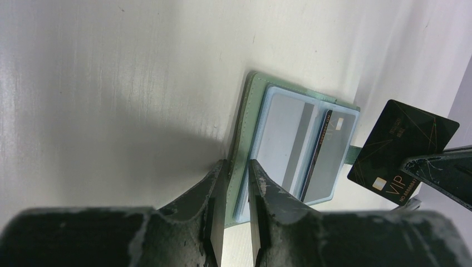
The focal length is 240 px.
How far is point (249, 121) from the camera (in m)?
0.147
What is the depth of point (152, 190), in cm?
12.3
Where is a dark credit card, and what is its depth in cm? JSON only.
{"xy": [412, 133], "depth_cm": 20.1}
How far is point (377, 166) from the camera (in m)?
0.218
